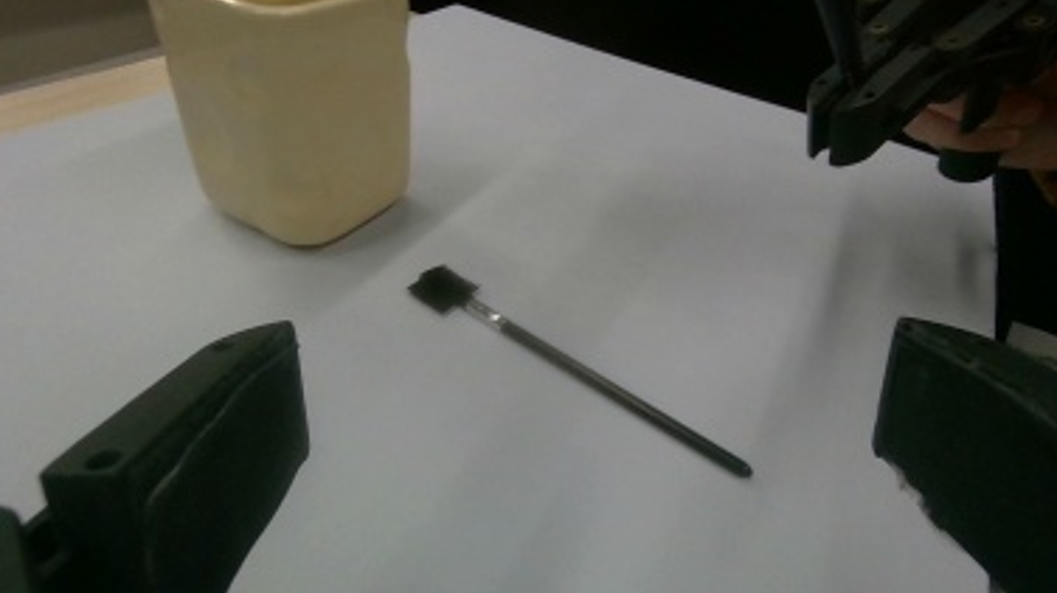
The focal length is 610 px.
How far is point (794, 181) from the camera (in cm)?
40.4
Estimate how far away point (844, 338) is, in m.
0.289
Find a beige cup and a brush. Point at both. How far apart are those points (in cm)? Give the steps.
Beige cup: pixel (282, 35), depth ≈ 21.9 cm
Brush: pixel (442, 290), depth ≈ 27.8 cm
Gap in the image plane ≈ 10.4 cm
Depth gap = 27.8 - 21.9 = 5.9 cm
Total distance = sqrt(gap in the image plane^2 + depth gap^2) = sqrt(10.4^2 + 5.9^2) = 12.0 cm
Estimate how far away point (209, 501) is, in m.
0.066
